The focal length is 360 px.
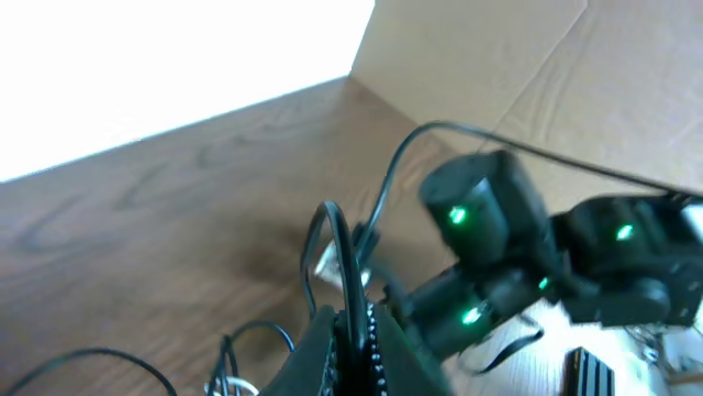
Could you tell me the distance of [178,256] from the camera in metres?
0.444

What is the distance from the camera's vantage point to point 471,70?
0.818 meters

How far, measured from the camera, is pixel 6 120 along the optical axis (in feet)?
1.286

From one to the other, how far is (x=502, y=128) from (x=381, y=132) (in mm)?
284

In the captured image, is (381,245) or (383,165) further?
(383,165)

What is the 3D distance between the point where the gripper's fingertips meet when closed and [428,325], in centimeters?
18.6

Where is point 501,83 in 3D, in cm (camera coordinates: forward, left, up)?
(79.6, -32.9, 25.8)

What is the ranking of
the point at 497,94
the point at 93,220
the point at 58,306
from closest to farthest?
1. the point at 58,306
2. the point at 93,220
3. the point at 497,94

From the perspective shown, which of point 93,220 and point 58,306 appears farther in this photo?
point 93,220

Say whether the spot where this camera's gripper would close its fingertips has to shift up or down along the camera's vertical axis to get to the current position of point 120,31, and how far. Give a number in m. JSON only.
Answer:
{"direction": "up", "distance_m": 0.237}

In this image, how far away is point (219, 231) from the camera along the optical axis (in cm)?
49.1

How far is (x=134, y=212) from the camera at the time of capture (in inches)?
18.21

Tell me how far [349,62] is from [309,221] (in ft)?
1.837

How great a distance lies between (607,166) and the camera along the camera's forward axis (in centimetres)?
75.3

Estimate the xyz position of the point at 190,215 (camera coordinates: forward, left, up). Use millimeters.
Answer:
(492, 226, -23)

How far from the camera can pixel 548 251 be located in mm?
234

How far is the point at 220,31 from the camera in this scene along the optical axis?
0.551m

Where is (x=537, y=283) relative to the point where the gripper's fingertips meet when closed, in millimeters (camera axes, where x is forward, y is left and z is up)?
(160, -133, -27)

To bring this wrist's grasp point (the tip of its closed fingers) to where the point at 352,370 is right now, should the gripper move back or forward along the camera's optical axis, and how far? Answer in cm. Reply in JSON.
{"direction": "back", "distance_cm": 1.8}

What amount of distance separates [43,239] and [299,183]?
1.133 feet

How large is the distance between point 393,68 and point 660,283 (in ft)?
2.643

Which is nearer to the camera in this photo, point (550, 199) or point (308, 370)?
point (308, 370)

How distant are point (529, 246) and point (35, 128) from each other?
542 millimetres

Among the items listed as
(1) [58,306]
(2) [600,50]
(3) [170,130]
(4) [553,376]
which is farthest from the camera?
(2) [600,50]

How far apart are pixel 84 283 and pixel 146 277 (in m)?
0.059

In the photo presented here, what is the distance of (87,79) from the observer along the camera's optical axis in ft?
1.423

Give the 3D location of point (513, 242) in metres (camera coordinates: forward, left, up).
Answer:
(0.240, -0.107, -0.030)
